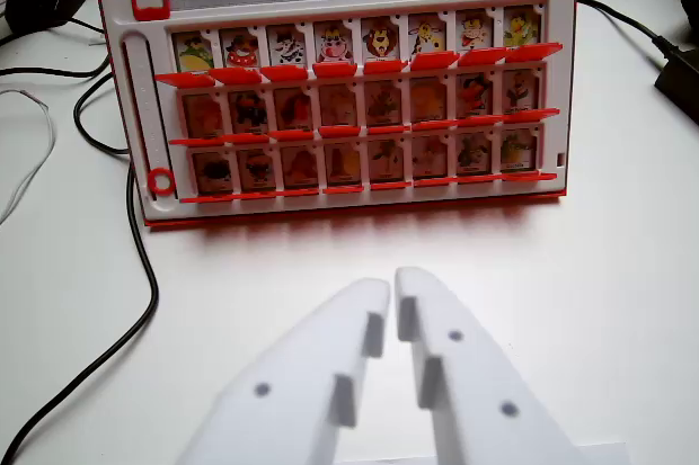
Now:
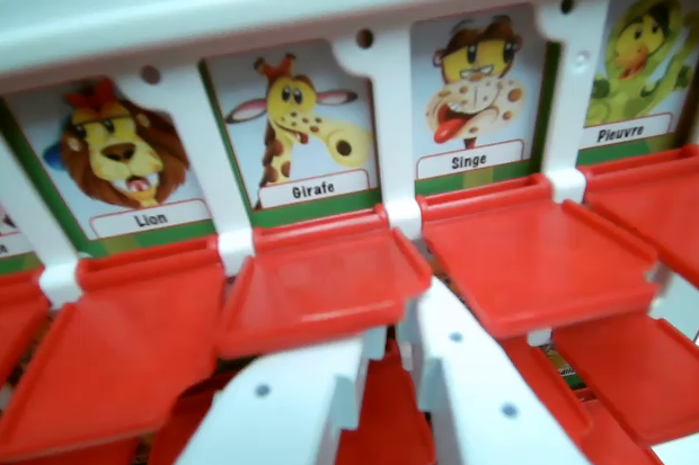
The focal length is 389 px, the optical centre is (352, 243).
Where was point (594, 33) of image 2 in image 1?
[501, 16]
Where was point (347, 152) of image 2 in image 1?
[437, 46]
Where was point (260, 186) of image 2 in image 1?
[412, 53]
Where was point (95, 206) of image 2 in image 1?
[369, 54]
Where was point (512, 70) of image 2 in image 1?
[482, 27]
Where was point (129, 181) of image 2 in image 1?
[379, 47]
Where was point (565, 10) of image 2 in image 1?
[492, 10]
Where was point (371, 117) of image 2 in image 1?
[444, 36]
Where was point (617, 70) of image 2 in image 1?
[512, 30]
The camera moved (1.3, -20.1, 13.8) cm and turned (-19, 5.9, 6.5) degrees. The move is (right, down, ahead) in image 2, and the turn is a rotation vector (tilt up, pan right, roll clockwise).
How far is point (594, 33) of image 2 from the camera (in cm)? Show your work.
In image 1: (501, 16)
Lens distortion: small
Without the rotation = (501, 16) rotated by (19, -5.9, -6.5) degrees = (454, -214)
Parallax in y = -214 − 33 = -247 px
Pixels from centre = -214 − 243 = -457 px
Depth = (focal length × move down − pixels from centre × move ahead) ÷ parallax = (389 × (-20.1) − (-457) × 13.8) ÷ (-247) = (-7818.9 − (-6306.6)) ÷ (-247) = -1512.3 ÷ (-247) = 6.1 cm
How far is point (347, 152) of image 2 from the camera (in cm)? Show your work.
In image 1: (437, 46)
Lens distortion: small
Without the rotation = (437, 46) rotated by (19, -5.9, -6.5) degrees = (376, -161)
Parallax in y = -161 − 152 = -313 px
Pixels from centre = -161 − 243 = -404 px
Depth = (focal length × move down − pixels from centre × move ahead) ÷ parallax = (389 × (-20.1) − (-404) × 13.8) ÷ (-313) = (-7818.9 − (-5575.2)) ÷ (-313) = -2243.7 ÷ (-313) = 7.2 cm
